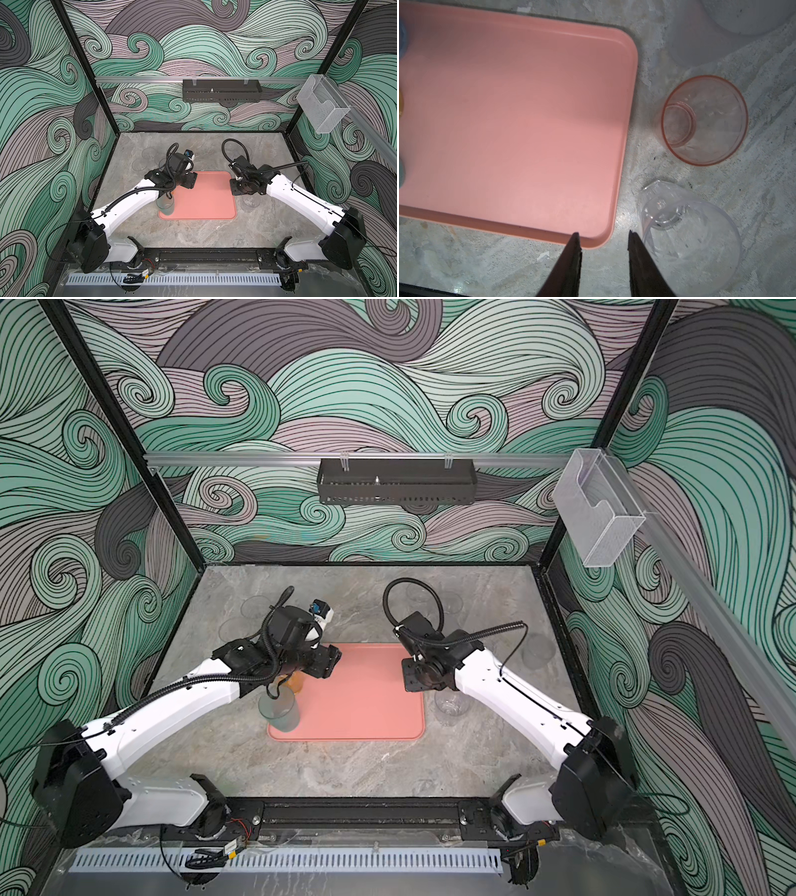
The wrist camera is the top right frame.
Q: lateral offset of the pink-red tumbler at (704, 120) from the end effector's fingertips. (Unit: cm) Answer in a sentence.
Measured left/right from the fingertips, the pink-red tumbler at (704, 120) sits 13.7 centimeters to the right.
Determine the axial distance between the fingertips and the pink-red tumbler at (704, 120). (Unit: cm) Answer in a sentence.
The gripper's remaining advance to be level with the pink-red tumbler at (704, 120) is 15.4 centimeters.
